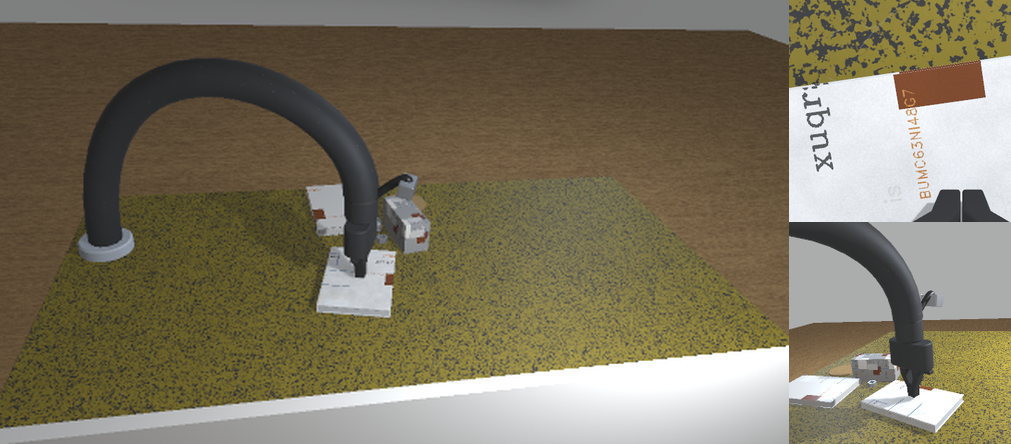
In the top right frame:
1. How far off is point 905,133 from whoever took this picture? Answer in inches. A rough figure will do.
Roughly 7 inches from the viewpoint.
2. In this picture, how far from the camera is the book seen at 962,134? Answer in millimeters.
It's 175 millimeters away.
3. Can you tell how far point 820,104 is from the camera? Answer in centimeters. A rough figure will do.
Roughly 18 centimeters from the viewpoint.
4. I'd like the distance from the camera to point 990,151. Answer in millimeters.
It's 174 millimeters away.
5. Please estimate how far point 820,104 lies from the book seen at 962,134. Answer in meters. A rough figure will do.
Close to 0.06 meters.
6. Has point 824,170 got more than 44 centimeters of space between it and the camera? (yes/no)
no
